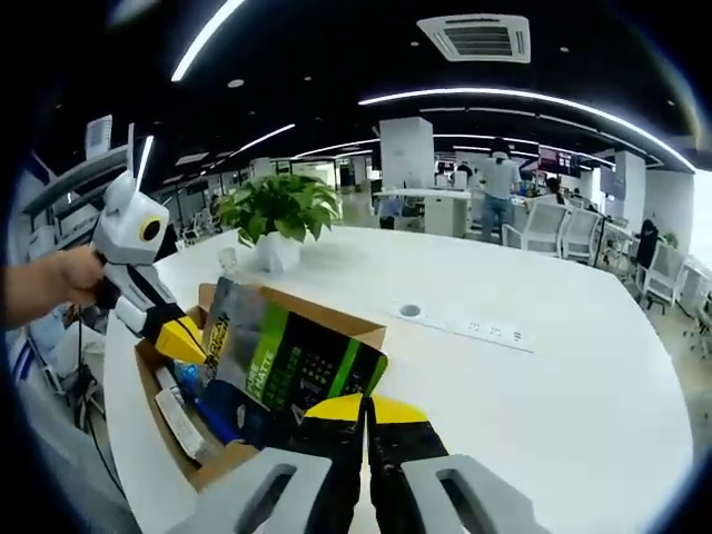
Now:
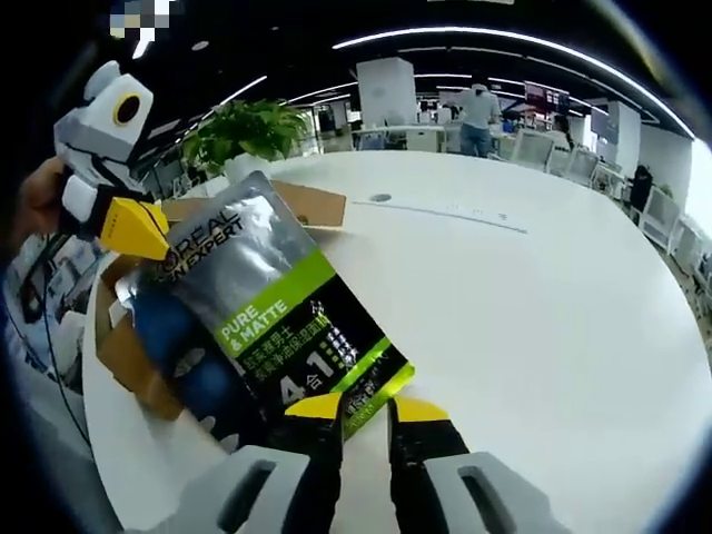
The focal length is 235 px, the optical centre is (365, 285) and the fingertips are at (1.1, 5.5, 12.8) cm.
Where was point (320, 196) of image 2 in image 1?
[362, 324]
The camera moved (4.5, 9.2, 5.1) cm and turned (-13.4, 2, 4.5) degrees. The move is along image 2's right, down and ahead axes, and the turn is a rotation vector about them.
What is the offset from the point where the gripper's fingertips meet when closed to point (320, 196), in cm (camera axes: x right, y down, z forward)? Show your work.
Same point in image 1: (362, 324)
Lens distortion: too large to triangulate
Depth ~ 24.1 cm
Right of the camera ~ -4.9 cm
Down from the camera ~ -9.8 cm
From the fingertips = (right, down, depth) - fingertips = (-4.9, -9.8, 24.1) - (1.1, 5.5, 12.8) = (-6.0, -15.3, 11.3) cm
Would closing now pinch that exact spot? no
